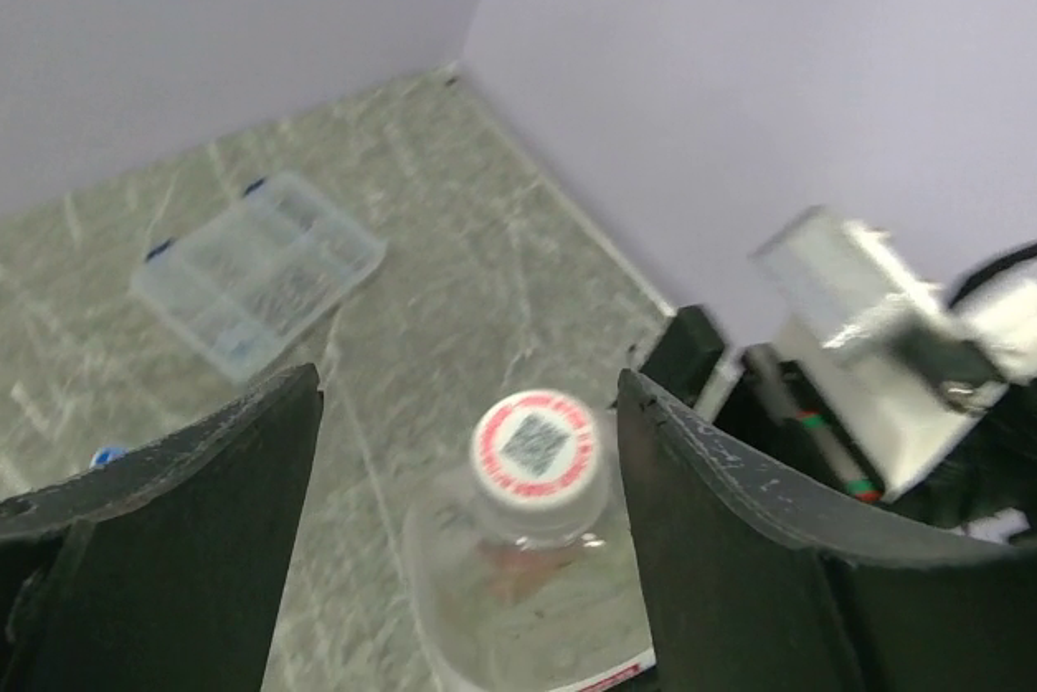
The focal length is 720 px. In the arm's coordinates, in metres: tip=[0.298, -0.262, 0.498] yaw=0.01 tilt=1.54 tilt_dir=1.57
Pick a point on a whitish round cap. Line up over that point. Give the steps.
Whitish round cap: pixel (535, 445)
Spot straight below the gripper: below the picture
Gap right in the picture ≈ 0.017 m
Gap up in the picture ≈ -0.009 m (as if seen from straight overhead; perspective puts the point's pixel above the landing spot)
Picture right, in the arm's axes = (cos(yaw), sin(yaw)) = (cos(0.01), sin(0.01)) = (1.000, 0.010)
Picture up, in the arm's axes = (-sin(yaw), cos(yaw)) = (-0.010, 1.000)
Move = gap right × picture right + gap up × picture up = 0.017 × (1.000, 0.010) + (-0.009) × (-0.010, 1.000) = (0.017, -0.009) m
Target = tip + move = (0.298, -0.262) + (0.017, -0.009) = (0.315, -0.271) m
Length of the move = √(0.017² + (-0.009)²) = 0.019 m
Lined up before moving (within 0.02 m)? 0.019 < 0.02, so yes
